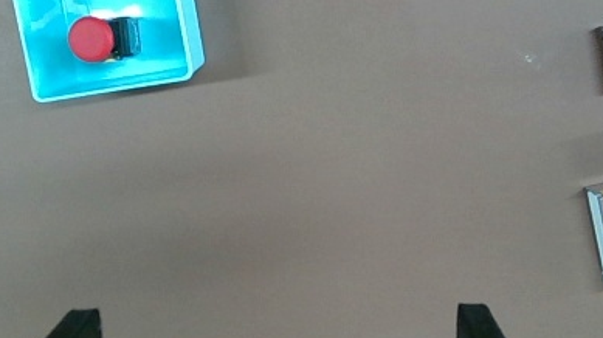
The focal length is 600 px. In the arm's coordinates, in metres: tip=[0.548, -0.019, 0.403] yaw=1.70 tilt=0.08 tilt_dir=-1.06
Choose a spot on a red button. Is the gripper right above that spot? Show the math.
Red button: at (90, 36)
Spot straight below the gripper: (344, 106)
Gap right in the image ≈ -0.209 m
Gap up in the image ≈ 0.074 m
Image right, in the arm's axes = (cos(yaw), sin(yaw)) = (cos(1.70), sin(1.70)) = (-0.129, 0.992)
Image up, in the arm's axes = (-sin(yaw), cos(yaw)) = (-0.992, -0.129)
Move = gap right * image right + gap up * image up = -0.209 * (-0.129, 0.992) + 0.074 * (-0.992, -0.129) = (-0.046, -0.217) m
New position = tip + move = (0.548, -0.019) + (-0.046, -0.217) = (0.502, -0.236) m
Length of the move = sqrt((-0.046)^2 + (-0.217)^2) = 0.222 m
Lined up (within 0.02 m)? 0.222 >= 0.02, so no
